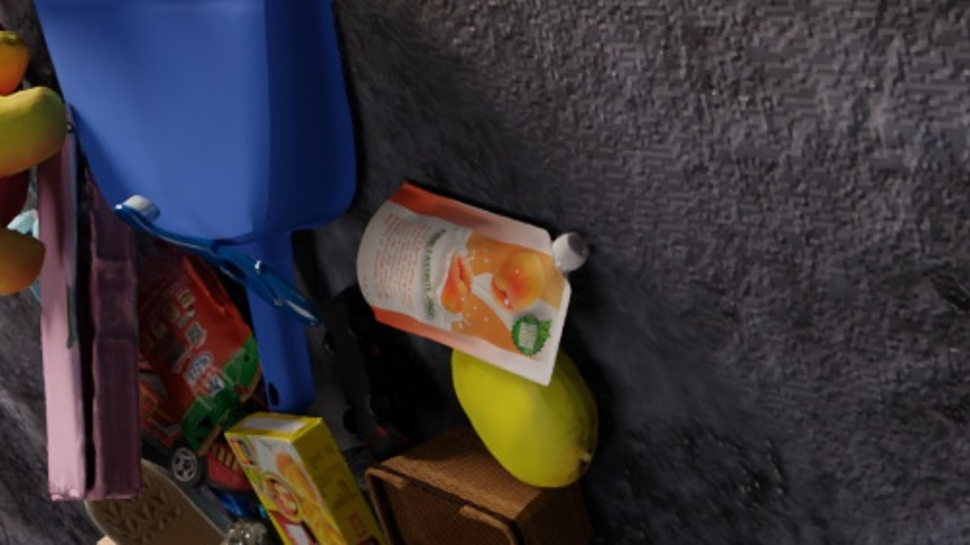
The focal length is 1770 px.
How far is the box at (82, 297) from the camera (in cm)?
105.5
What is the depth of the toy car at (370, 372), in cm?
95.3
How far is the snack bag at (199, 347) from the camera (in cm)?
105.2
